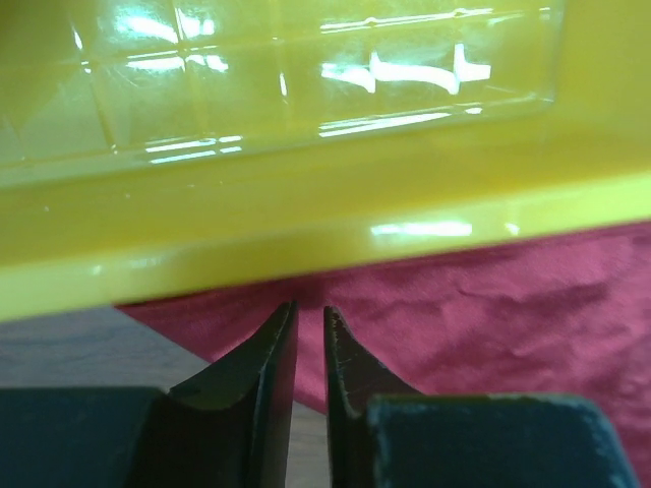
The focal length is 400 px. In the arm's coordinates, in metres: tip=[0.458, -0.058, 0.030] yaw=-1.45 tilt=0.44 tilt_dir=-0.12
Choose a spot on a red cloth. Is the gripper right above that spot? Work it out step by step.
Red cloth: pixel (545, 314)
Spot straight below the gripper: (306, 288)
Gap right in the picture ≈ 0.110 m
Gap up in the picture ≈ -0.017 m
Picture right, in the arm's axes = (cos(yaw), sin(yaw)) = (cos(-1.45), sin(-1.45)) = (0.121, -0.993)
Picture up, in the arm's axes = (-sin(yaw), cos(yaw)) = (0.993, 0.121)
Move = gap right × picture right + gap up × picture up = 0.110 × (0.121, -0.993) + (-0.017) × (0.993, 0.121) = (-0.004, -0.111) m
Goal = tip + move = (0.458, -0.058) + (-0.004, -0.111) = (0.454, -0.169) m
Distance to move = √((-0.004)² + (-0.111)²) = 0.111 m
Lined up (within 0.02 m)? 0.111 ≥ 0.02, so no
